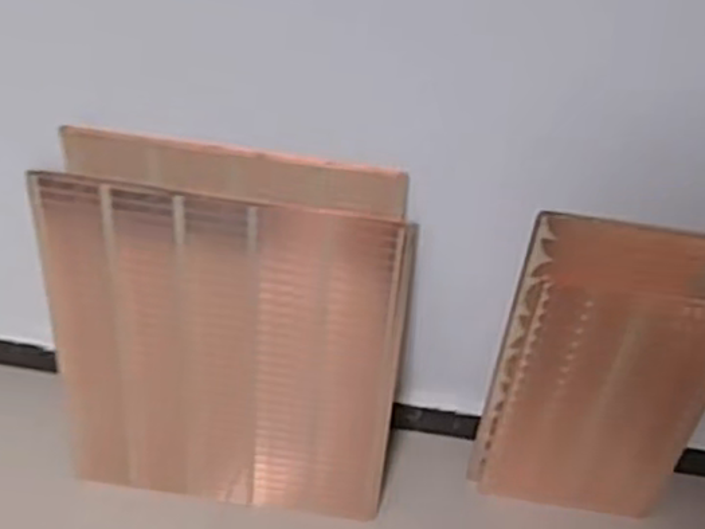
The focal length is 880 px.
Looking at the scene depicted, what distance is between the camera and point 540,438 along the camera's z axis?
1.31 m

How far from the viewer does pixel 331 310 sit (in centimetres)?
116.1

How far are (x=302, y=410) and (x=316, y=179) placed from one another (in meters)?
0.38

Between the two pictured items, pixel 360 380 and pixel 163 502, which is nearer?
pixel 360 380

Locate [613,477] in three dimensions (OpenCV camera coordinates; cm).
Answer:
(39.7, 32.4, 132.7)

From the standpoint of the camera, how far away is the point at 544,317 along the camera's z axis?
1147mm

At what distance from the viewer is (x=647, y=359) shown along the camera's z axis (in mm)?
1156

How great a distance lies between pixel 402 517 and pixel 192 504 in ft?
1.09

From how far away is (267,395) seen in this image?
4.108 ft

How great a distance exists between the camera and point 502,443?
134.8 cm

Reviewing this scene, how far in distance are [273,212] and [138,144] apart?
179 millimetres

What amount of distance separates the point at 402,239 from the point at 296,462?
448mm

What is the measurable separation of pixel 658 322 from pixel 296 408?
0.51 m

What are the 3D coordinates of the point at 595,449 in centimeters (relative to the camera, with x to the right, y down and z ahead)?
(36.2, 27.5, 129.9)

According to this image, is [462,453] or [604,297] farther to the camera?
[462,453]

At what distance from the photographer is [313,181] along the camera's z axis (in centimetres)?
104.3

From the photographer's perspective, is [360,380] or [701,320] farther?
[360,380]

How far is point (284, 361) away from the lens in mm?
1220

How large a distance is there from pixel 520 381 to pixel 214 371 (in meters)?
0.43

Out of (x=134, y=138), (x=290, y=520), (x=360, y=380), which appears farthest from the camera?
(x=290, y=520)

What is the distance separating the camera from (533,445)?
1.32 metres

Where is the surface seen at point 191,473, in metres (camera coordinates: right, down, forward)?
(-0.250, 0.324, 1.363)

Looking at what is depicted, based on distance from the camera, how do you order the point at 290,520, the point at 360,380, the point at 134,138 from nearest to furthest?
the point at 134,138 → the point at 360,380 → the point at 290,520
